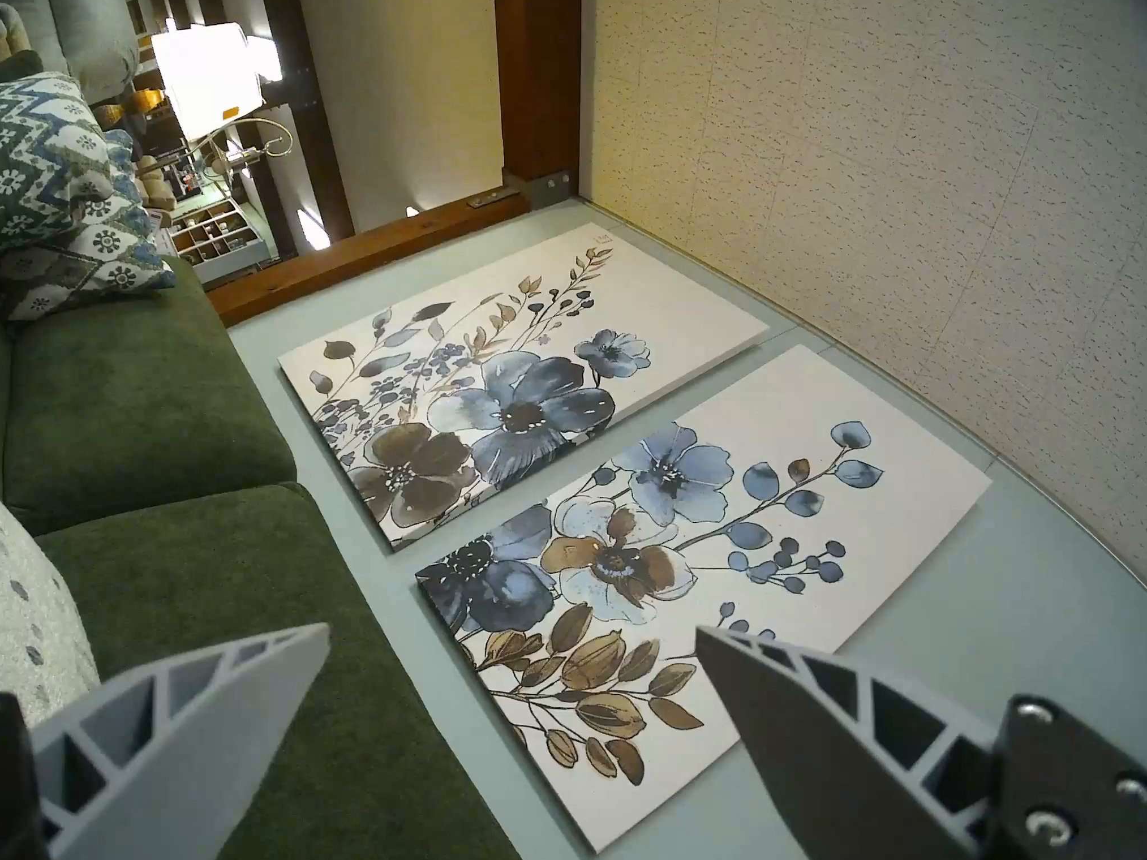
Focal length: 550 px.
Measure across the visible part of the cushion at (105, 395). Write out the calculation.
Actual size ≈ 42.8 cm
Edges: (10, 416), (243, 366)
Size in the image = √((243 − 10)² + (416 − 366)²) = 238 px
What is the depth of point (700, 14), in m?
1.374
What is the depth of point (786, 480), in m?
1.202
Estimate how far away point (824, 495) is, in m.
1.168
